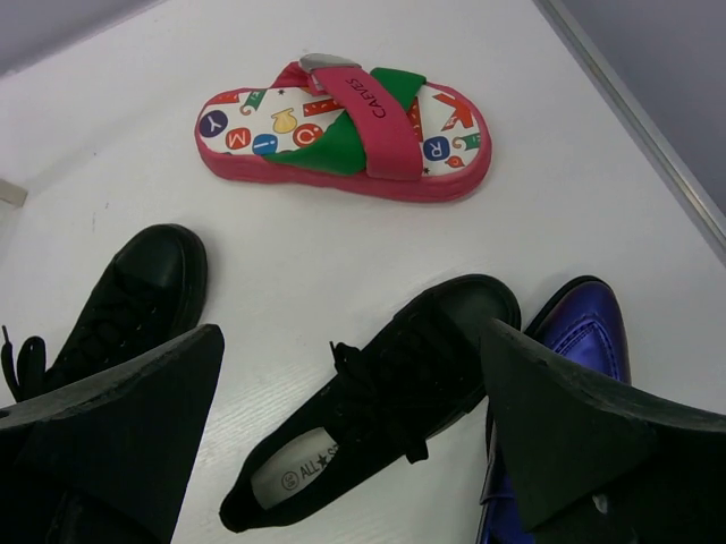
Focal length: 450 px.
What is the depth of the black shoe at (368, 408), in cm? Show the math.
Physical span ~ 23.2 cm
Edges: (229, 493), (518, 318)
Apparent span = sqrt((518 - 229)**2 + (493 - 318)**2) = 338 px
Depth = focal length * physical span / apparent span = 450 * 23.2 / 338 = 30.9 cm
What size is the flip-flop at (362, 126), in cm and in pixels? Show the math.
Physical span ~ 24.8 cm
Edges: (203, 107), (491, 143)
Apparent span = sqrt((491 - 203)**2 + (143 - 107)**2) = 290 px
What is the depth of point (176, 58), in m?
0.452
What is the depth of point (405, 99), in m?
0.359
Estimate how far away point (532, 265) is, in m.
0.369
